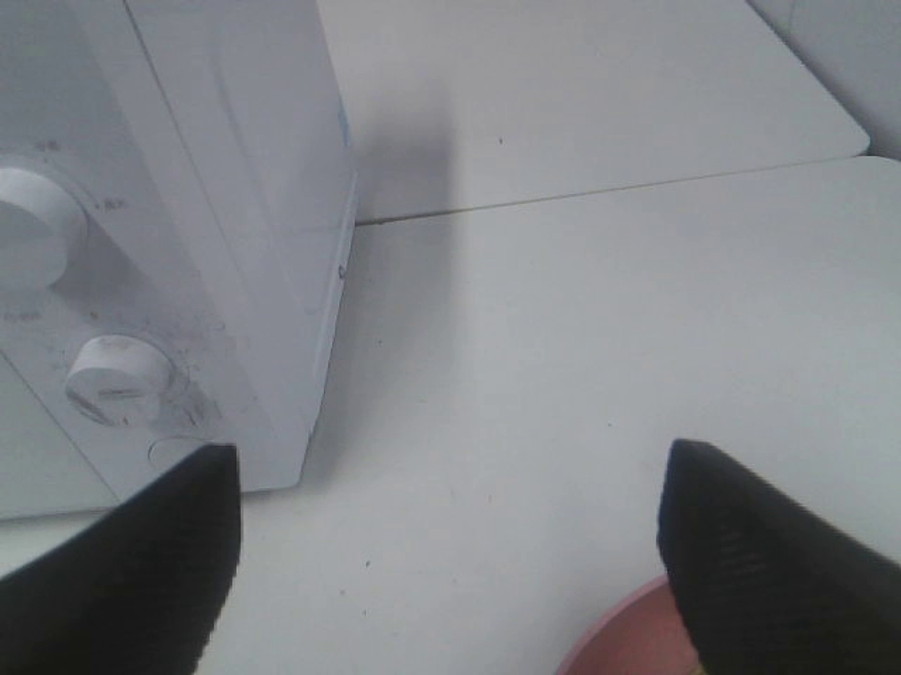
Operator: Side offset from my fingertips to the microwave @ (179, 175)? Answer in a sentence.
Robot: Seen from the wrist camera, the microwave is offset from the fingertips by 9 cm left.
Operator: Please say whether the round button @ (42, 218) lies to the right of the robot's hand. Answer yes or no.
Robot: no
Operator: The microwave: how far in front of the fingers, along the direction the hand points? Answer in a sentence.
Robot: The gripper's remaining advance to be level with the microwave is 15 cm.
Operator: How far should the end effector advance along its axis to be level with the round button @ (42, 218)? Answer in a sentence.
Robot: Moving straight along its axis, the tool tip reaches the level of the round button @ (42, 218) after 12 cm.
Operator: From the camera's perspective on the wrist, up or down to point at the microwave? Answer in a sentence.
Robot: Aiming the end effector at the microwave requires, in the camera image, a move up.
